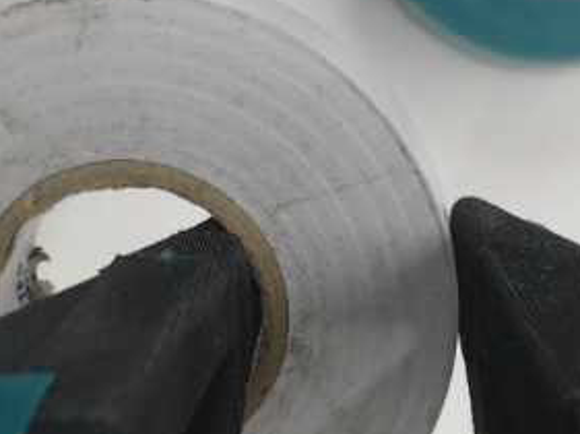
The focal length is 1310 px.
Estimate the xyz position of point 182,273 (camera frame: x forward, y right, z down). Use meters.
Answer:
(0.124, -0.010, 0.005)

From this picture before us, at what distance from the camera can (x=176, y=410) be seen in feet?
0.357

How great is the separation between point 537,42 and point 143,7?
119mm

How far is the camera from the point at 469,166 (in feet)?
0.822

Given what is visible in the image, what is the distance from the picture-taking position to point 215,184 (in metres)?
0.136

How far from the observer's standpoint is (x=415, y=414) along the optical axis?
144 millimetres

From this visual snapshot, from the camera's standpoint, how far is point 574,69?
0.819 ft

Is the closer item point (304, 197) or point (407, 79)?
point (304, 197)

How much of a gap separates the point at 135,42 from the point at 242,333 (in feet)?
0.109

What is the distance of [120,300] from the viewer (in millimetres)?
115

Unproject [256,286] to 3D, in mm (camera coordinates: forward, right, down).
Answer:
(146, -4, 8)

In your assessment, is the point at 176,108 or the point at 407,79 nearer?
the point at 176,108

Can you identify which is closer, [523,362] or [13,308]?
[523,362]

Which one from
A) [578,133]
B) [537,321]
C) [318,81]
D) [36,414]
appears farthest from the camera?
[578,133]

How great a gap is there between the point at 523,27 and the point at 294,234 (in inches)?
4.31

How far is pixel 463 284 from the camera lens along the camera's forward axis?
144mm

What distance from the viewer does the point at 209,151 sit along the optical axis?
0.134 meters

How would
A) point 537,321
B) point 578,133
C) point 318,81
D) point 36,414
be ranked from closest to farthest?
point 36,414 → point 537,321 → point 318,81 → point 578,133

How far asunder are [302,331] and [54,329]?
1.57 inches

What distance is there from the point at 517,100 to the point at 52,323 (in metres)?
0.157

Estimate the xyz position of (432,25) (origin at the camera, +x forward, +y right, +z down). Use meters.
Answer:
(0.240, 0.026, -0.035)

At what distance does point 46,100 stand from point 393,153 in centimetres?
3.5

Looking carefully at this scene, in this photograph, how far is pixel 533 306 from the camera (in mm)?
111
